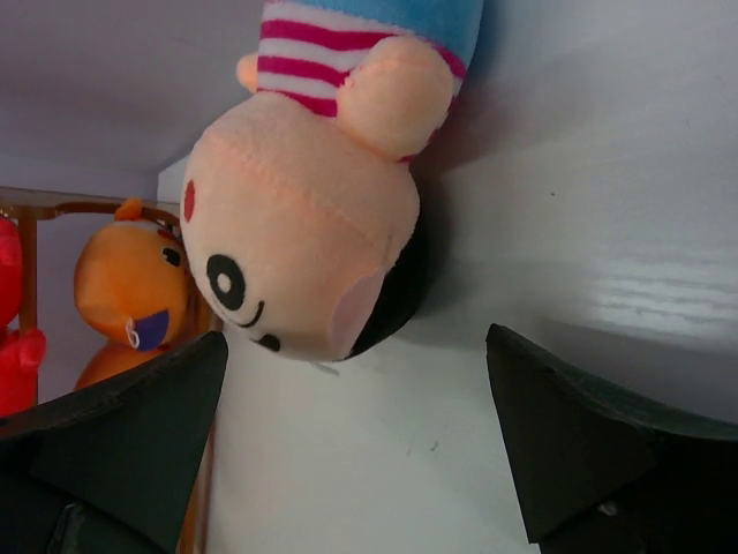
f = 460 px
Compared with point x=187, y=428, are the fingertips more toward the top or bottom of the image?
top

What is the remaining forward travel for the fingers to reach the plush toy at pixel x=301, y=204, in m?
0.025 m

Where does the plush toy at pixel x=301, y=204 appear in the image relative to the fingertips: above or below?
above

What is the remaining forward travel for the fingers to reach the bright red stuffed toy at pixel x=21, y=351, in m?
0.095 m

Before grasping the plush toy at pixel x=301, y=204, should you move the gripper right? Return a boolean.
false

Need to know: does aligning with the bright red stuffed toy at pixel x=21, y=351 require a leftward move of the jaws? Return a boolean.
true

